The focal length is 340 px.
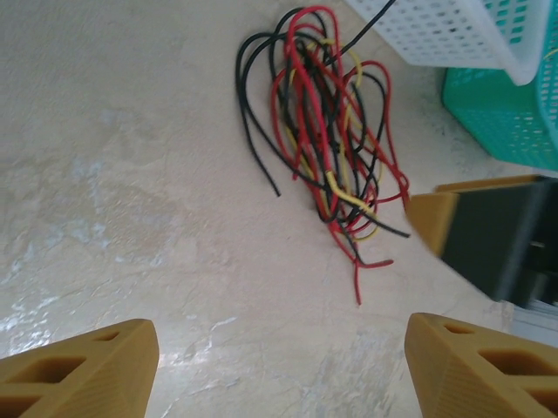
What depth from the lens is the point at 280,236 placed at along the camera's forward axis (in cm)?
26.0

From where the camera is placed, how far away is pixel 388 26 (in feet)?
0.965

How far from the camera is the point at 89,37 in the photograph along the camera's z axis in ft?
0.568

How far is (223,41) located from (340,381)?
304mm

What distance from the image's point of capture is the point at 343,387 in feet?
1.047

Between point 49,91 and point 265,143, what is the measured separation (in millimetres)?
133

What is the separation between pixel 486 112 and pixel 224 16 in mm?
300

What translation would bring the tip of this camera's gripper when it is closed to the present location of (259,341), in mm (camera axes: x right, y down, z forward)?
(-13, 67, 160)

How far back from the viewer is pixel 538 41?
301 millimetres

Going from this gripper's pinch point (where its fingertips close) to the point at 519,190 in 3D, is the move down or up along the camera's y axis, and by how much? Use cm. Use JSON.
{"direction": "up", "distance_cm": 4.2}

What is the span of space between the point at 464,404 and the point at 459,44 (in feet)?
0.964

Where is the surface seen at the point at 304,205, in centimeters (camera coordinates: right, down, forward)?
(2.4, -0.1, 27.5)

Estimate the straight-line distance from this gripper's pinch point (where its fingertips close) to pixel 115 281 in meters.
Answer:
0.130

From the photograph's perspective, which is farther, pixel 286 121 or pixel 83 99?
pixel 286 121

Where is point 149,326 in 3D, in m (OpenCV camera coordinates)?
(-0.034, 0.032, 0.091)

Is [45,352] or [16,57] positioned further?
[16,57]

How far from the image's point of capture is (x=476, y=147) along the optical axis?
0.474 metres

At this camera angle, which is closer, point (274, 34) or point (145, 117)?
point (145, 117)

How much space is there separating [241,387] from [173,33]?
24.2 cm

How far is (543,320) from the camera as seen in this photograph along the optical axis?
0.637m

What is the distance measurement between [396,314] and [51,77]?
1.198ft

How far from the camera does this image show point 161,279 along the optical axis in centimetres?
20.5

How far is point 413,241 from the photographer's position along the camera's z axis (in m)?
0.384

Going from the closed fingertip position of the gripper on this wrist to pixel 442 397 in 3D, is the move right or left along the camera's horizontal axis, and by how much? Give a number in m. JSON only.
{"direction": "right", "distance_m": 0.036}

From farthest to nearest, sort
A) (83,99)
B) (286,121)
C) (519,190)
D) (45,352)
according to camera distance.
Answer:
(286,121)
(83,99)
(519,190)
(45,352)

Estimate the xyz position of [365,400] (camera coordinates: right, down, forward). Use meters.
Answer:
(0.092, 0.197, 0.344)

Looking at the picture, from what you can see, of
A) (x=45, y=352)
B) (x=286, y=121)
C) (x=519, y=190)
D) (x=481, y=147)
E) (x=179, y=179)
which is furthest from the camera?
(x=481, y=147)
